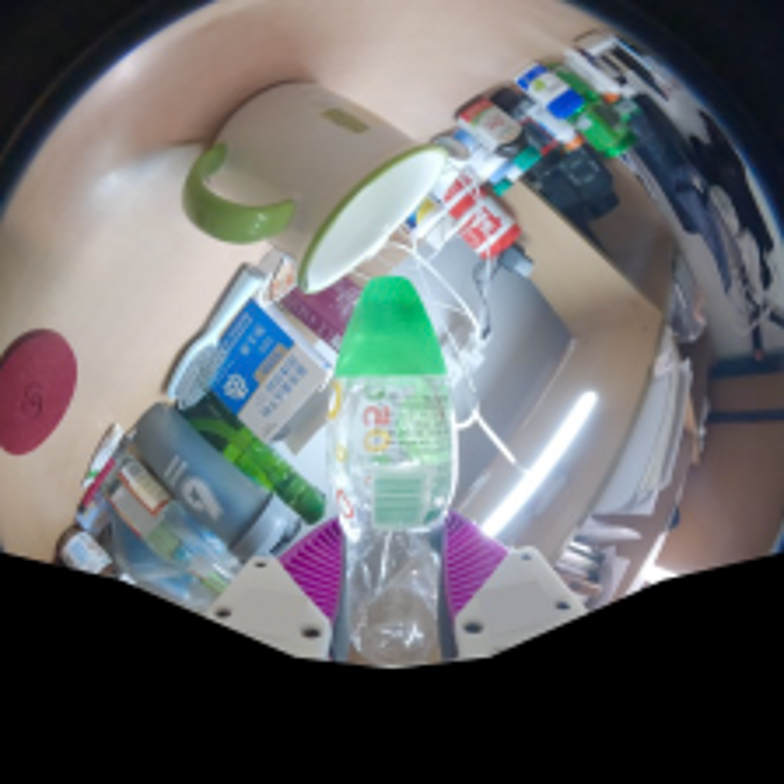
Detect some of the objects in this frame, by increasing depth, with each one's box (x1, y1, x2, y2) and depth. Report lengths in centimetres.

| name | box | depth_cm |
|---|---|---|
| gray bottle | [133, 402, 301, 560] | 26.6 |
| white brush | [168, 266, 266, 410] | 27.6 |
| blue and white box | [210, 301, 332, 441] | 32.4 |
| red and white box | [441, 172, 522, 259] | 44.9 |

